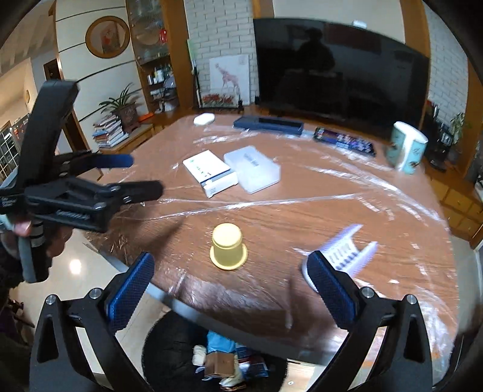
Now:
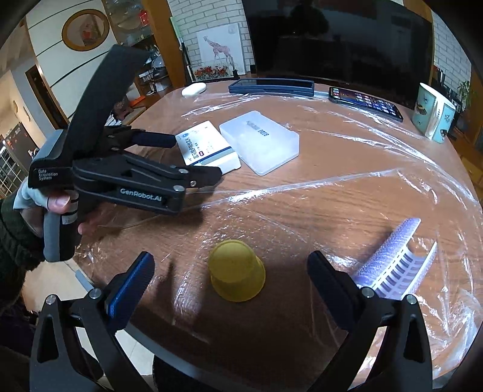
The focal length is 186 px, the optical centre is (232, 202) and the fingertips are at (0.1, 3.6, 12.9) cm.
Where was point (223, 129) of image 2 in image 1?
[226, 158]
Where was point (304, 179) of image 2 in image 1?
[281, 198]
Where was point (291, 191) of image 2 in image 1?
[270, 205]
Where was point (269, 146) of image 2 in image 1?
[258, 173]
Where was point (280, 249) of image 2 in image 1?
[258, 241]
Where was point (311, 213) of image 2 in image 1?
[282, 220]
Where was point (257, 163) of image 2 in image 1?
[248, 184]
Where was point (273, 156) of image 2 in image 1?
[259, 180]
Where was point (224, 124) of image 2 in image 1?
[227, 154]
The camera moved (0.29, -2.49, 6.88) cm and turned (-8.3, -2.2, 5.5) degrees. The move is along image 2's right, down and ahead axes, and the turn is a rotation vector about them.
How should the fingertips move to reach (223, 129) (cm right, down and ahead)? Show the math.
Match in image 1: (226, 158)
Lens distortion: small
Without the rotation = (226, 158) rotated by (8.3, 2.2, -5.5) degrees = (227, 129)
Disparity in x = 227 - 223 = 4 px, too small to triangulate
Depth: about 19.3 cm
Right of the camera: about -1.0 cm
Down from the camera: about -8.0 cm
Offset = (right, down, depth) - fingertips = (-1.0, -8.0, 19.3) - (0.1, 3.6, 12.9) = (-1.1, -11.6, 6.4) cm
If I closed now, would that point be between the fingertips? no
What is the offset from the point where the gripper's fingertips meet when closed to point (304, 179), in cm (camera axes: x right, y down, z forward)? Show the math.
Match in image 1: (281, 198)
Lens distortion: too large to triangulate
Depth: about 16.2 cm
Right of the camera: about 6.7 cm
Down from the camera: about -2.2 cm
Offset = (right, down, depth) - fingertips = (6.7, -2.2, 16.2) - (0.1, 3.6, 12.9) = (6.6, -5.8, 3.3) cm
If I closed now, would that point be between the fingertips? no
